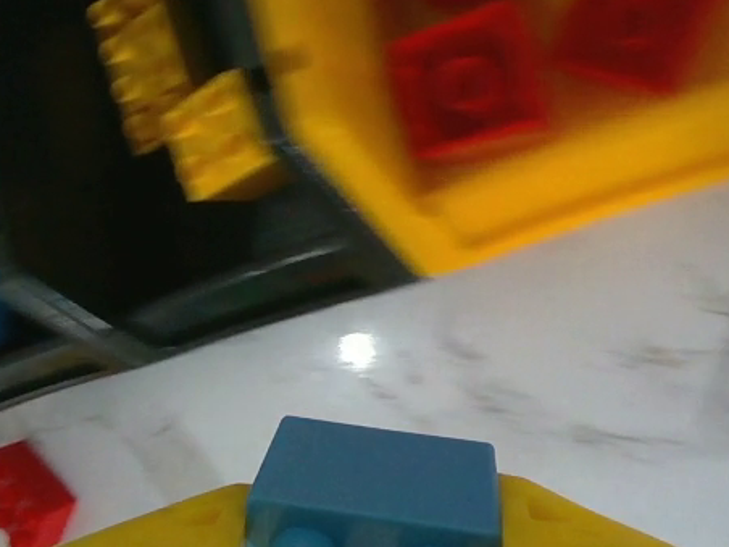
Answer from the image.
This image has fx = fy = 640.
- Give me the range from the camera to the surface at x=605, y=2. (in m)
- around 0.162 m
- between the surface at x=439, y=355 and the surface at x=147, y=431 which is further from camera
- the surface at x=147, y=431
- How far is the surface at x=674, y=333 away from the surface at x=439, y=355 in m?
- around 0.075 m
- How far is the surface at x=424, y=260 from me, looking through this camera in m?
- around 0.177 m
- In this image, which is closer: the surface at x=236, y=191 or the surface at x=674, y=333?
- the surface at x=674, y=333
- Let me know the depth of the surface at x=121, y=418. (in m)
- around 0.295 m
